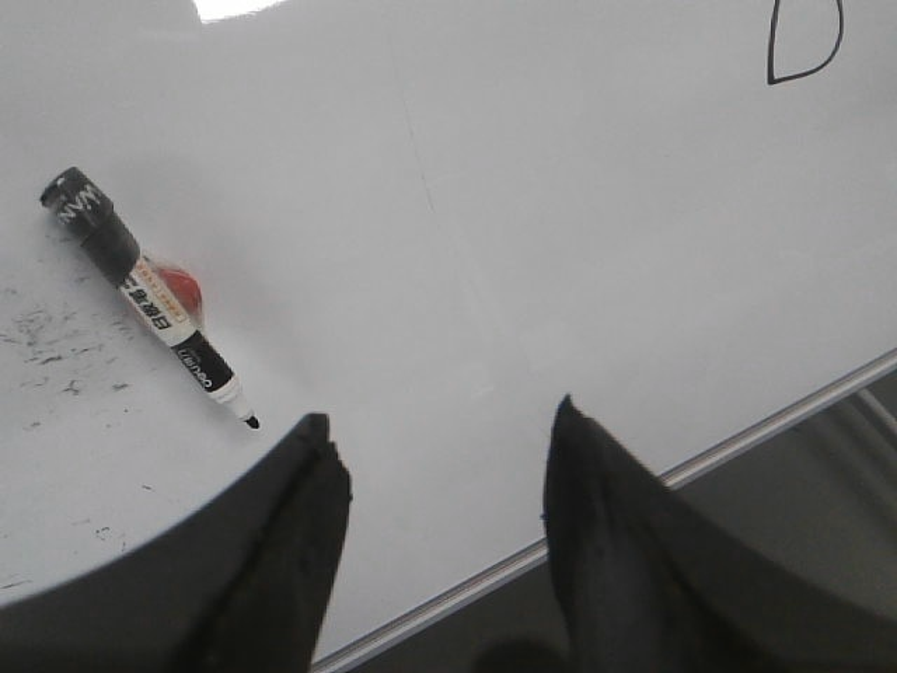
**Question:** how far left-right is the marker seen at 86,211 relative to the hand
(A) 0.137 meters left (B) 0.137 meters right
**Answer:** A

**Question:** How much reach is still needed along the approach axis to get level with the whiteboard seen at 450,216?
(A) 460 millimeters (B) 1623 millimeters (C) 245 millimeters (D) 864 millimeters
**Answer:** C

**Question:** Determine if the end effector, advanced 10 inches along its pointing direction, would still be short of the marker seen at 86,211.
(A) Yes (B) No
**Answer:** B

